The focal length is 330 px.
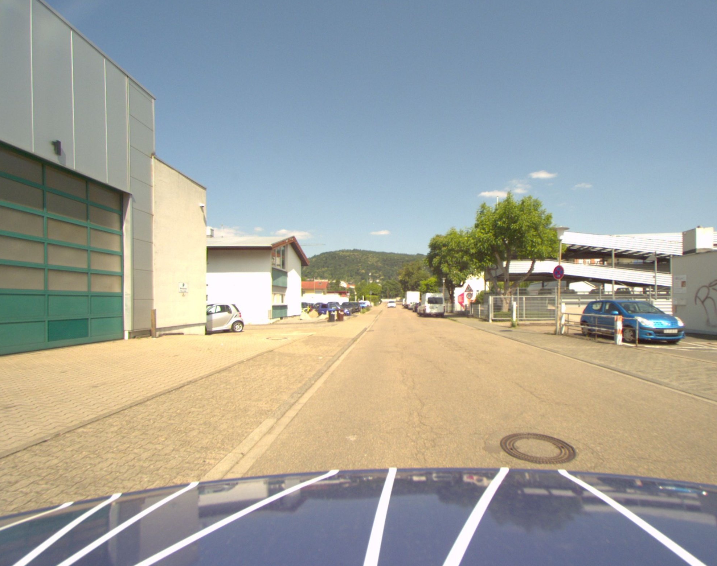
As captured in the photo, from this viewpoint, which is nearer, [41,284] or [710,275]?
[41,284]

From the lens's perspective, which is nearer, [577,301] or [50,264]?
[50,264]

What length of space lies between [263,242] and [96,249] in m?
14.6

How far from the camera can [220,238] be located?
94.0ft

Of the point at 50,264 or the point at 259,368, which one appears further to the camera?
the point at 50,264

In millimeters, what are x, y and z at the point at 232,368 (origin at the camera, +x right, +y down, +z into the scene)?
(-2908, 2040, 8046)

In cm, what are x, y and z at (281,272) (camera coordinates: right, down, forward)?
(-569, -73, 2625)

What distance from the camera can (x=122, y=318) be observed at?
11460 millimetres

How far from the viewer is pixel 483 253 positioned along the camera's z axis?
26.4 meters

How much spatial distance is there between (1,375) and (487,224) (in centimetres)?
2612

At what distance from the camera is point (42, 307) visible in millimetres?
9156

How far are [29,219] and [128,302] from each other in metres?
3.35

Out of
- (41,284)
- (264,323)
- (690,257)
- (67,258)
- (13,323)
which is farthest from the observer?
(264,323)

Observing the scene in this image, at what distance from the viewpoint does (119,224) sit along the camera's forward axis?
11.6 m

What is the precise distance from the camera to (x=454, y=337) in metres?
14.4

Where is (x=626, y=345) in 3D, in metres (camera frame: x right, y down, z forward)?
(8.90, 2.04, 9.90)

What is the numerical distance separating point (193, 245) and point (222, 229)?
13.8 metres

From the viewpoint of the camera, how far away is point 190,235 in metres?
14.9

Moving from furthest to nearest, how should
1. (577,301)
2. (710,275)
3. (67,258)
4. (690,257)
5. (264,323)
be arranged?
(577,301) > (264,323) > (690,257) > (710,275) > (67,258)

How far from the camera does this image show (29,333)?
883 cm

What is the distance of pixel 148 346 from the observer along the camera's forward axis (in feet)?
36.6

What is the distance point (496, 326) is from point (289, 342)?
13.8m

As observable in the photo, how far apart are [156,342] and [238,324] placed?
6078mm
